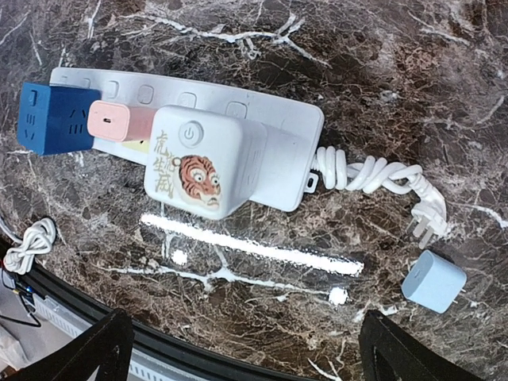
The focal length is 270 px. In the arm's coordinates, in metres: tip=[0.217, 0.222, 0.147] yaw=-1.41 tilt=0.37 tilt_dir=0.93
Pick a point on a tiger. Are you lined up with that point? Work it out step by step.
Tiger: at (202, 163)
Going straight down, the gripper lands at: (291, 223)
Error right in the picture ≈ -0.037 m
Error up in the picture ≈ 0.057 m
Picture right, in the arm's axes = (cos(yaw), sin(yaw)) = (cos(-1.41), sin(-1.41)) = (0.160, -0.987)
Picture up, in the arm's axes = (-sin(yaw), cos(yaw)) = (0.987, 0.160)
Move = error right × picture right + error up × picture up = -0.037 × (0.160, -0.987) + 0.057 × (0.987, 0.160) = (0.050, 0.046) m
New position = tip + move = (0.217, 0.222) + (0.050, 0.046) = (0.267, 0.268) m
Length of the move = √(0.050² + 0.046²) = 0.068 m
Lined up (within 0.02 m)? 0.068 ≥ 0.02, so no
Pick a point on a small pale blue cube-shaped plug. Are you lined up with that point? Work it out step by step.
Small pale blue cube-shaped plug: at (433, 282)
Going straight down, the gripper lands at: (291, 223)
Error right in the picture ≈ 0.124 m
Error up in the picture ≈ -0.035 m
Picture right, in the arm's axes = (cos(yaw), sin(yaw)) = (cos(-1.41), sin(-1.41)) = (0.160, -0.987)
Picture up, in the arm's axes = (-sin(yaw), cos(yaw)) = (0.987, 0.160)
Move = error right × picture right + error up × picture up = 0.124 × (0.160, -0.987) + (-0.035) × (0.987, 0.160) = (-0.015, -0.128) m
New position = tip + move = (0.217, 0.222) + (-0.015, -0.128) = (0.202, 0.094) m
Length of the move = √((-0.015)² + (-0.128)²) = 0.129 m
Lined up (within 0.02 m)? 0.129 ≥ 0.02, so no
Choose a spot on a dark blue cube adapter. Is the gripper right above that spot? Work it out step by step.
Dark blue cube adapter: at (48, 117)
Going straight down, the gripper lands at: (291, 223)
Error right in the picture ≈ -0.180 m
Error up in the picture ≈ 0.095 m
Picture right, in the arm's axes = (cos(yaw), sin(yaw)) = (cos(-1.41), sin(-1.41)) = (0.160, -0.987)
Picture up, in the arm's axes = (-sin(yaw), cos(yaw)) = (0.987, 0.160)
Move = error right × picture right + error up × picture up = -0.180 × (0.160, -0.987) + 0.095 × (0.987, 0.160) = (0.065, 0.193) m
New position = tip + move = (0.217, 0.222) + (0.065, 0.193) = (0.282, 0.415) m
Length of the move = √(0.065² + 0.193²) = 0.204 m
Lined up (within 0.02 m)? 0.204 ≥ 0.02, so no
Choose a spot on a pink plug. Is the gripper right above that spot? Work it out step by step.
Pink plug: at (119, 121)
Going straight down, the gripper lands at: (291, 223)
Error right in the picture ≈ -0.112 m
Error up in the picture ≈ 0.085 m
Picture right, in the arm's axes = (cos(yaw), sin(yaw)) = (cos(-1.41), sin(-1.41)) = (0.160, -0.987)
Picture up, in the arm's axes = (-sin(yaw), cos(yaw)) = (0.987, 0.160)
Move = error right × picture right + error up × picture up = -0.112 × (0.160, -0.987) + 0.085 × (0.987, 0.160) = (0.066, 0.124) m
New position = tip + move = (0.217, 0.222) + (0.066, 0.124) = (0.283, 0.346) m
Length of the move = √(0.066² + 0.124²) = 0.140 m
Lined up (within 0.02 m)? 0.140 ≥ 0.02, so no
